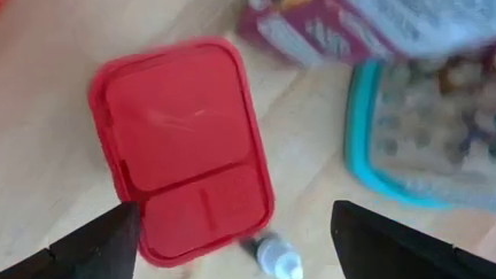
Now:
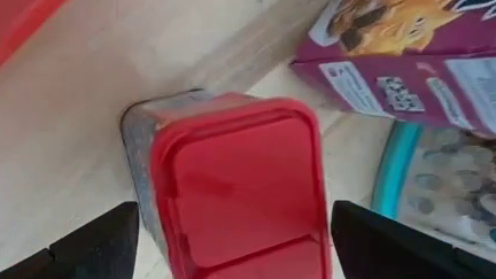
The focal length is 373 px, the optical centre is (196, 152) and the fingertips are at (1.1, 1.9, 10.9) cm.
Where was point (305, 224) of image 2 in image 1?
[241, 148]
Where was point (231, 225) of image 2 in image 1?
[166, 154]
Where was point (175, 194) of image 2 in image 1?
[110, 123]
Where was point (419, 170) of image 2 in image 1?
[381, 113]
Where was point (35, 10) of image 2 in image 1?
out of view
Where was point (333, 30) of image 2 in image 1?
out of view
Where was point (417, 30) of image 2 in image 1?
out of view
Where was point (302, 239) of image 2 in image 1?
[240, 163]
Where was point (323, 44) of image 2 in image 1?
[258, 8]
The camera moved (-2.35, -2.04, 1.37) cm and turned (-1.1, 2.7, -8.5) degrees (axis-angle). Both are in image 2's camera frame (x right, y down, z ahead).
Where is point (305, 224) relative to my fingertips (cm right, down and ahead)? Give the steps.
Match in image 1: (241, 148)
Lens distortion: small
With the camera's turn undone = (241, 148) rotated by (1.1, -2.7, 8.5) degrees = (224, 146)
Parallax in x = 224 - 305 = -81 px
Pixels from centre = 224 - 196 = 28 px
Depth = (focal length * move right - pixels from centre * move ahead) / parallax = (373 * (-2.35) - 28 * 1.37) / (-81) = (-876.55 - 38.36) / (-81) = -914.91 / (-81) = 11.3 cm
Right of the camera = (x - centre x) * depth / focal length = (305 - 196) * 11.3 / 373 = 3.3 cm
Down from the camera = (y - centre y) * depth / focal length = (224 - 152) * 11.3 / 373 = 2.2 cm
Offset = (right, down, depth) - fingertips = (3.3, 2.2, 11.3) - (1.1, 1.9, 10.9) = (2.2, 0.3, 0.4) cm
Between the fingers? maybe
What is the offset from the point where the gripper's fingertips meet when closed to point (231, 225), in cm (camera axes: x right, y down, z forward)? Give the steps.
Match in image 1: (166, 154)
Lens distortion: small
With the camera's turn undone = (166, 154) rotated by (1.1, -2.7, 8.5) degrees = (149, 141)
Parallax in y = 141 - 225 = -84 px
Pixels from centre = 141 - 152 = -11 px
Depth = (focal length * move down - pixels from centre * move ahead) / parallax = (373 * (-2.04) - (-11) * 1.37) / (-84) = (-760.92 - (-15.07)) / (-84) = -745.85 / (-84) = 8.9 cm
Right of the camera = (x - centre x) * depth / focal length = (231 - 196) * 8.9 / 373 = 0.8 cm
Down from the camera = (y - centre y) * depth / focal length = (225 - 152) * 8.9 / 373 = 1.7 cm
Offset = (right, down, depth) - fingertips = (0.8, 1.7, 8.9) - (1.1, 1.9, 10.9) = (-0.3, -0.2, -2.0) cm
Between the fingers? yes
